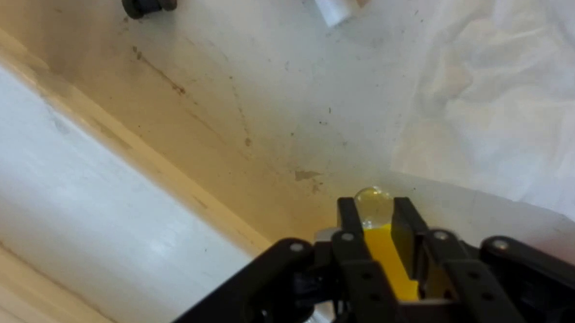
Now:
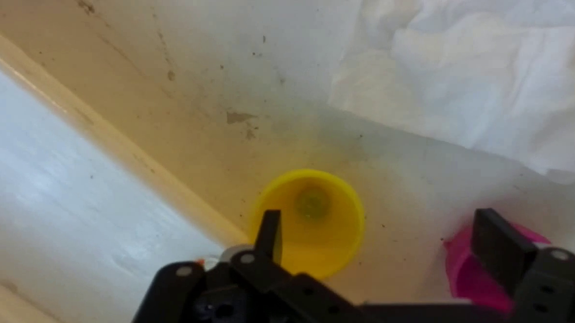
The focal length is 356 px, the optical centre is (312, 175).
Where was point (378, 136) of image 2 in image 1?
[430, 189]
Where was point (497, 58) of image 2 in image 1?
[542, 127]
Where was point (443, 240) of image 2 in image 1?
hidden
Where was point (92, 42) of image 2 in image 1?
[182, 117]
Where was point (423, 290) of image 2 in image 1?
hidden
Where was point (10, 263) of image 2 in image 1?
[137, 314]
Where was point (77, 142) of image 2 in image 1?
[196, 224]
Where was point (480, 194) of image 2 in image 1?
[524, 237]
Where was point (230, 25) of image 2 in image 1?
[300, 99]
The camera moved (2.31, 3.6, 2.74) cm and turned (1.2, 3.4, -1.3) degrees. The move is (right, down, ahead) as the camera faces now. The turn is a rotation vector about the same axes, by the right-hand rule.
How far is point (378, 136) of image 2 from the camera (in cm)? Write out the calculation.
In image 1: (430, 189)
Lens distortion: small
Corrected for the turn = (430, 189) rotated by (-1.2, -3.4, 1.3) degrees = (407, 199)
Parallax in y = 199 - 136 = 63 px
Pixels from centre = 199 - 175 = 24 px
Depth = (focal length · move down - pixels from centre · move ahead) / parallax = (356 · 3.6 - 24 · 2.74) / 63 = (1281.6 - 65.76) / 63 = 1215.84 / 63 = 19.3 cm
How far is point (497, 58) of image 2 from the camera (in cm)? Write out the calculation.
In image 1: (542, 127)
Lens distortion: small
Corrected for the turn = (542, 127) rotated by (-1.2, -3.4, 1.3) degrees = (514, 141)
Parallax in y = 141 - 58 = 83 px
Pixels from centre = 141 - 175 = -34 px
Depth = (focal length · move down - pixels from centre · move ahead) / parallax = (356 · 3.6 - (-34) · 2.74) / 83 = (1281.6 - (-93.16)) / 83 = 1374.76 / 83 = 16.6 cm
